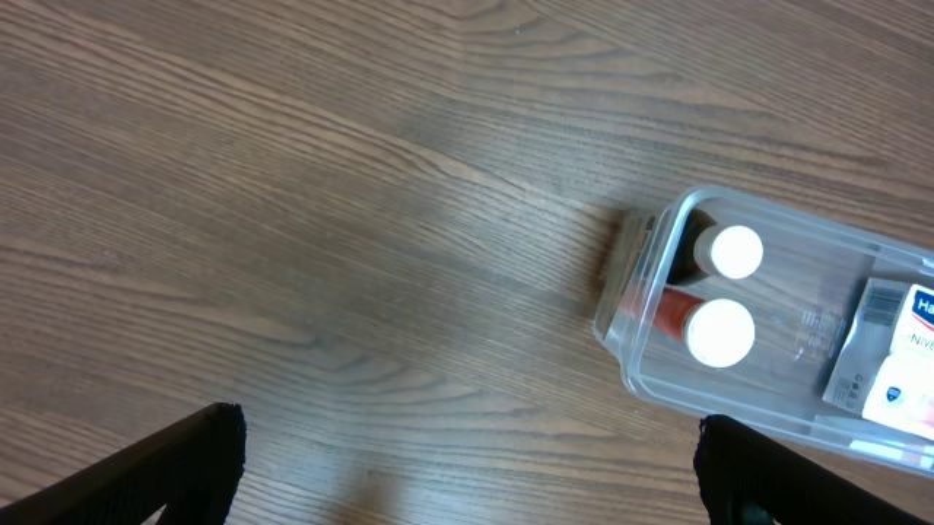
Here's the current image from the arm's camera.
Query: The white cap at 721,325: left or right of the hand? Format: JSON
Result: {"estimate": "right"}
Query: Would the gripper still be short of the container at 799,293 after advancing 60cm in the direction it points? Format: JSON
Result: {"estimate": false}
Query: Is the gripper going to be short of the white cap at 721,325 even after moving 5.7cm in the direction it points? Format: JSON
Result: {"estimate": true}
